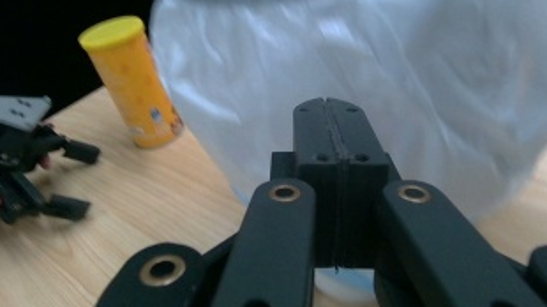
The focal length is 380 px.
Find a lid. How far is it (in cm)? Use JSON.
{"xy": [115, 30], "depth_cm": 43.3}
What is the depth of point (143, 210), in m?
0.406
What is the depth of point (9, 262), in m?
0.382
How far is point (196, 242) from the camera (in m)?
0.357
